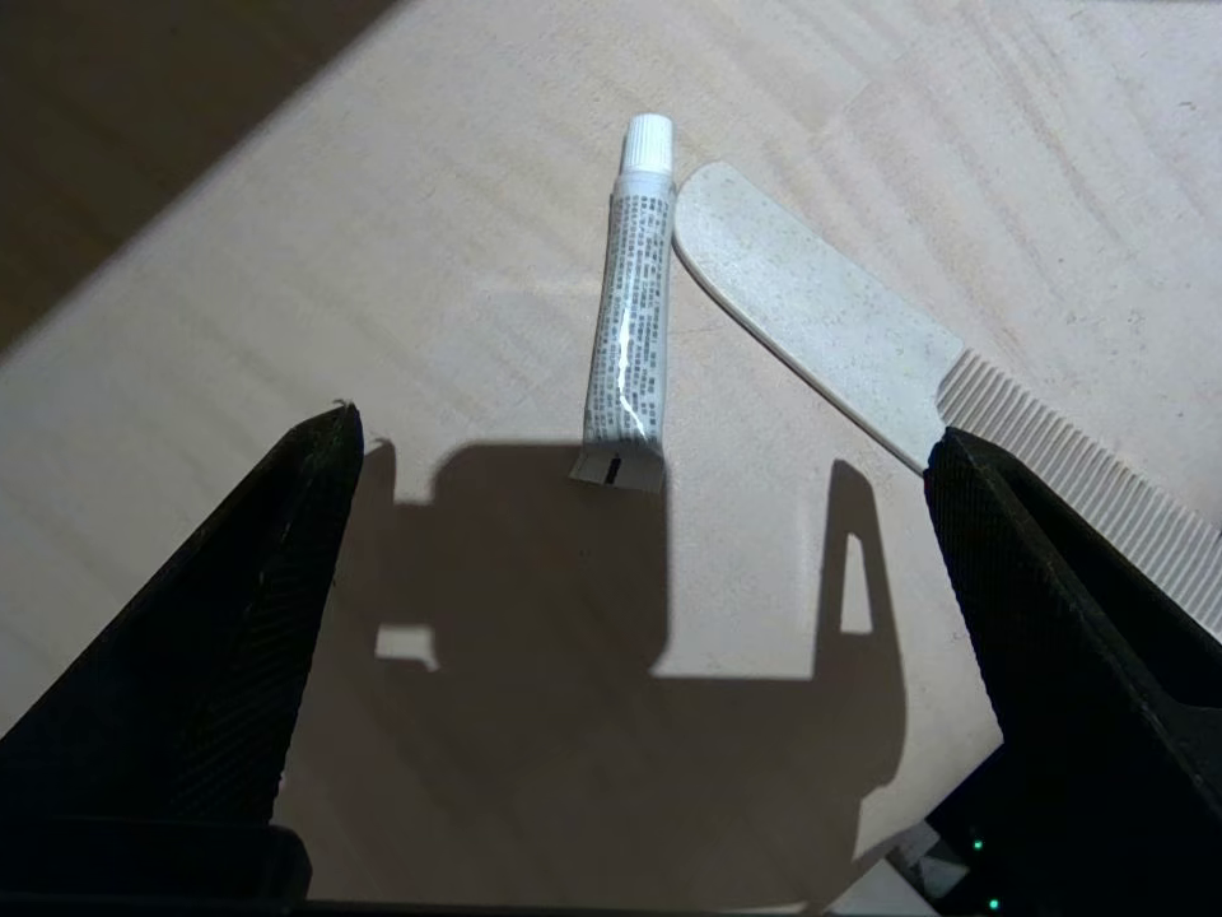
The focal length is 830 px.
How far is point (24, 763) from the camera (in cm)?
6.3
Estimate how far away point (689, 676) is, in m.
0.161
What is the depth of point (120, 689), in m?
0.070
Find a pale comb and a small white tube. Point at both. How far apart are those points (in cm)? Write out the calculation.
Pale comb: pixel (985, 408), depth ≈ 16.3 cm
Small white tube: pixel (628, 307), depth ≈ 15.3 cm
Difference in the image plane ≈ 7.4 cm
Depth difference = 16.3 - 15.3 = 1.0 cm
Straight-line distance = √(difference in the image plane² + depth difference²) = √(7.4² + 1.0²) = 7.5 cm
